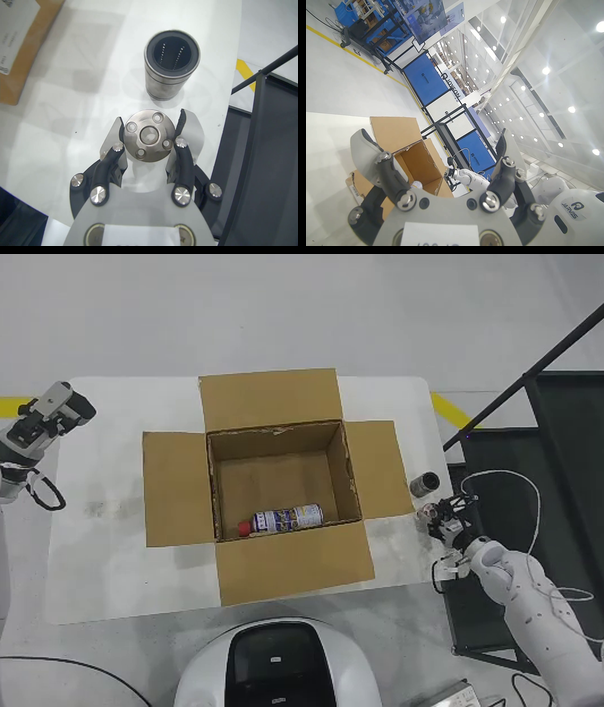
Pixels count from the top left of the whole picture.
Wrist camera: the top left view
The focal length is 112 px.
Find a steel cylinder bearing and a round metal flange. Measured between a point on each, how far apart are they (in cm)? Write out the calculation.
Steel cylinder bearing: at (171, 63), depth: about 13.6 cm
Round metal flange: at (149, 136), depth: about 12.4 cm
Gap across the image: about 9.3 cm
Depth gap = 13.6 - 12.4 = 1.2 cm
Straight-line distance = sqrt(gap across the image^2 + depth gap^2) = sqrt(9.3^2 + 1.2^2) = 9.4 cm
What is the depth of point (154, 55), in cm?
10.8
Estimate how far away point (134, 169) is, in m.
0.15
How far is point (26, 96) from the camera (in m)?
0.17
